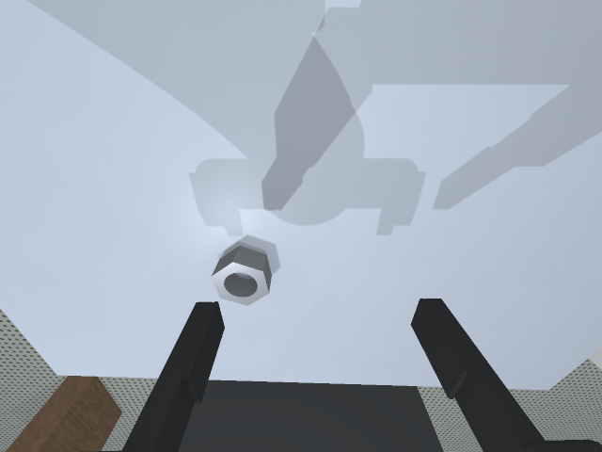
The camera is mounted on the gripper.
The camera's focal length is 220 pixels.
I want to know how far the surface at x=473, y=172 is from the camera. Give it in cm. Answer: 14.7 centimeters
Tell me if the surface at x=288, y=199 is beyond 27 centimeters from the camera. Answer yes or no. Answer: no
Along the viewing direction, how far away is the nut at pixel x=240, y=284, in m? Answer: 0.183 meters
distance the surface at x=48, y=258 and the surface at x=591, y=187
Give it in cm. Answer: 40.3 centimeters
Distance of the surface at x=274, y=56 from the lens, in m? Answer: 0.115 meters
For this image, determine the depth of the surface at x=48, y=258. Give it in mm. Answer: 178 millimeters
